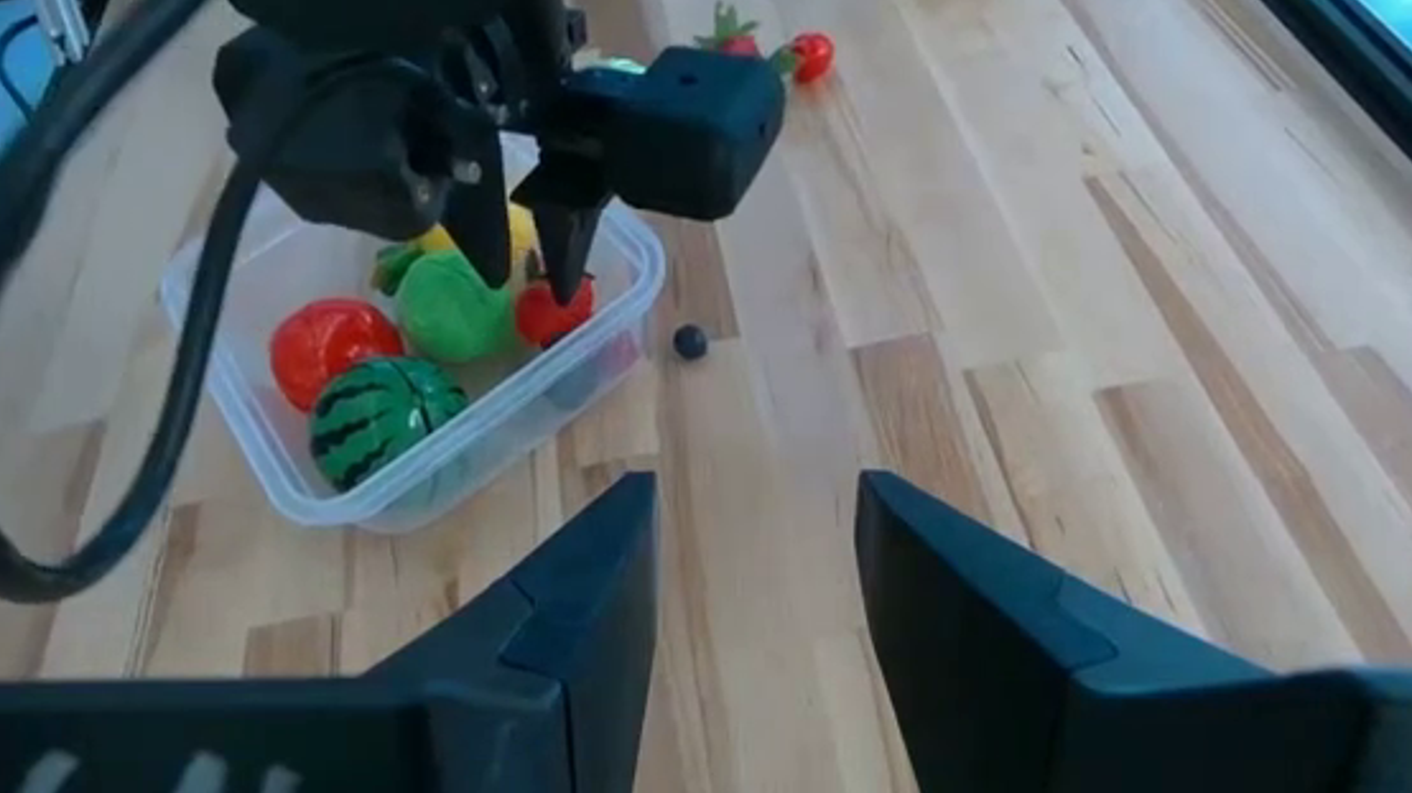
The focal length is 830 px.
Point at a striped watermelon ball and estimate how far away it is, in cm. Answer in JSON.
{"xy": [393, 399], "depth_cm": 32.1}
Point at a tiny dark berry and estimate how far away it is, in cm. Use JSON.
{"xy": [686, 337], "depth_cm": 38.1}
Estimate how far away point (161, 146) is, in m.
0.523
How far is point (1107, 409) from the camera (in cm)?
34.3
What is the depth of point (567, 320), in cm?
35.1
